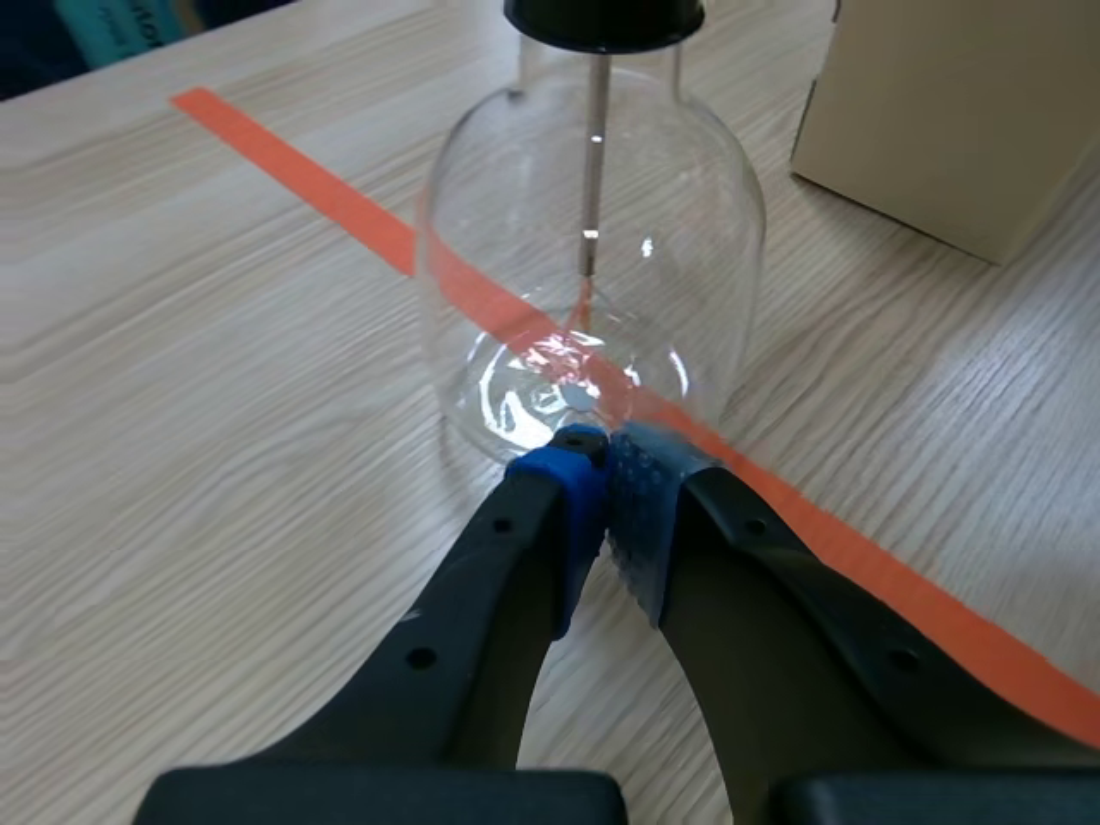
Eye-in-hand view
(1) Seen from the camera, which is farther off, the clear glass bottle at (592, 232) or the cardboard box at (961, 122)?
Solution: The cardboard box.
